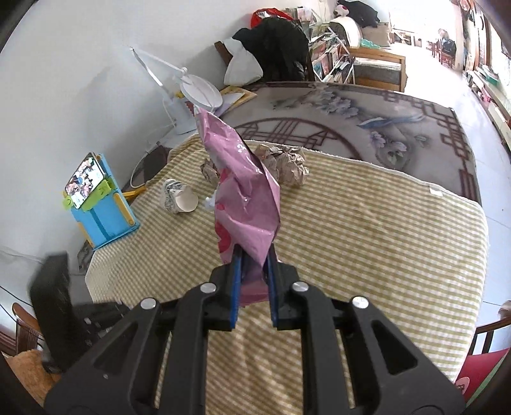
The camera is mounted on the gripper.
Prompt: The pink bag near <246, 197> vs the cup near <179, 199>, which is nearer the lens?
Response: Going with the pink bag.

Prompt: The blue phone stand near <102, 207> vs the cloth near <367, 223>, which is nearer the lens?
Response: Going with the cloth.

Prompt: 3 cm wide hole, the cup near <179, 199> pass or not
Response: No

